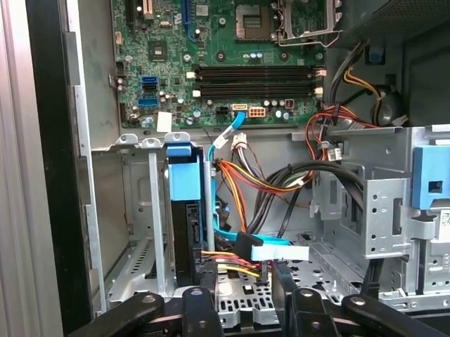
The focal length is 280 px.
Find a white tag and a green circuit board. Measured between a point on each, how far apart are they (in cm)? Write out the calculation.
White tag: at (164, 117), depth ≈ 27.7 cm
Green circuit board: at (159, 48), depth ≈ 31.7 cm
Difference across the image ≈ 8.8 cm
Depth difference = 31.7 − 27.7 = 4.0 cm
Straight-line distance = √(difference across the image² + depth difference²) = √(8.8² + 4.0²) = 9.7 cm
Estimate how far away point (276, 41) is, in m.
0.32
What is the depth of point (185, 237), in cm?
20.5
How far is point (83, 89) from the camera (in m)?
0.17
